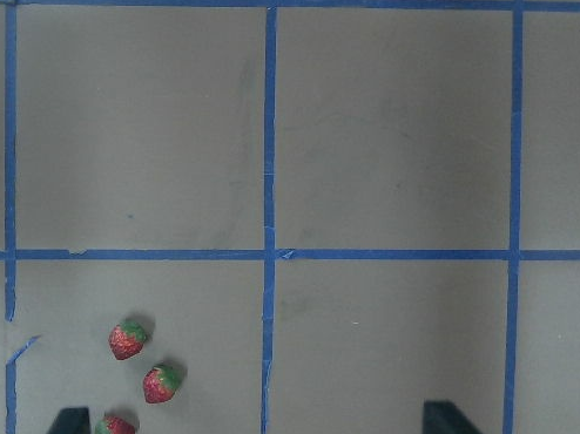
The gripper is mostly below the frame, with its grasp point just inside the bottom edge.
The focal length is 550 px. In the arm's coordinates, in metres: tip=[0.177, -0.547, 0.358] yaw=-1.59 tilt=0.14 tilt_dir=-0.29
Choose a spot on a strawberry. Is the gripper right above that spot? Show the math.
Strawberry: pixel (128, 337)
Where the gripper would land: (216, 292)
Offset right in the picture ≈ -0.080 m
Offset up in the picture ≈ -0.036 m
Picture right, in the arm's axes = (cos(yaw), sin(yaw)) = (cos(-1.59), sin(-1.59)) = (-0.019, -1.000)
Picture up, in the arm's axes = (-sin(yaw), cos(yaw)) = (1.000, -0.019)
Move = offset right × picture right + offset up × picture up = -0.080 × (-0.019, -1.000) + (-0.036) × (1.000, -0.019) = (-0.034, 0.081) m
Target = tip + move = (0.177, -0.547) + (-0.034, 0.081) = (0.143, -0.466) m
Length of the move = √((-0.034)² + 0.081²) = 0.088 m
Lined up (within 0.02 m)? 0.088 ≥ 0.02, so no
